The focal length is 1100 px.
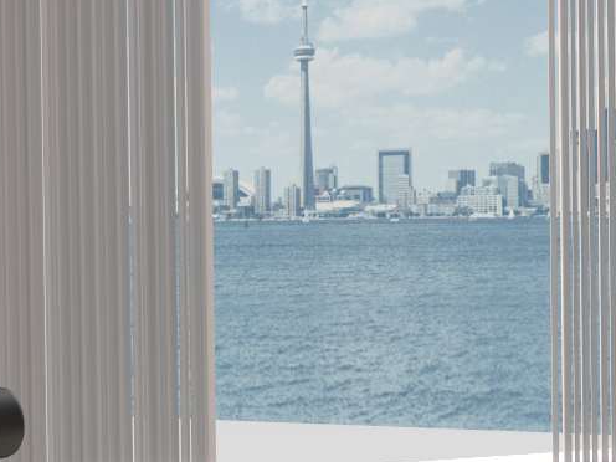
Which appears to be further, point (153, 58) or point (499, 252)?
point (499, 252)

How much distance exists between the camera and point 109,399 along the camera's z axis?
2599 millimetres

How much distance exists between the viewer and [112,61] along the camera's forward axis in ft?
8.55

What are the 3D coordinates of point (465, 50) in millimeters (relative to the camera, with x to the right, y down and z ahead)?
(4404, -5095, 31539)

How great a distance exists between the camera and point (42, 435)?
2.58 m

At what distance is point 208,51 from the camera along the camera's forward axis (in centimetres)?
270

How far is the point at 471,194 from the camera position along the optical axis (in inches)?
1241

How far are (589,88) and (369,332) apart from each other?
96.3 feet

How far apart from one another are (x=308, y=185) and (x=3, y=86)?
30.0 metres

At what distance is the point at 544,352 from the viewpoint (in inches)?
1227

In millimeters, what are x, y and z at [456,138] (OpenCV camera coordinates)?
(4172, -2616, 31603)

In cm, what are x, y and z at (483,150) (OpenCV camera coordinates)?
(491, -225, 3146)

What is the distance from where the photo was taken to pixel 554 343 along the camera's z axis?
9.75ft

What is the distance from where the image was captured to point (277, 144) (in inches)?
1286

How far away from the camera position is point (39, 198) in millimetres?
2575

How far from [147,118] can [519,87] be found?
29505mm

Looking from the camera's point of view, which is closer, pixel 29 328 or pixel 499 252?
pixel 29 328

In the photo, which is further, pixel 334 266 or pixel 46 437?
pixel 334 266

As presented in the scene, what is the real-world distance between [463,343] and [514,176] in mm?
4888

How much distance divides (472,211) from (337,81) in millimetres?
5426

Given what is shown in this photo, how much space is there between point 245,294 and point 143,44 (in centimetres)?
3040
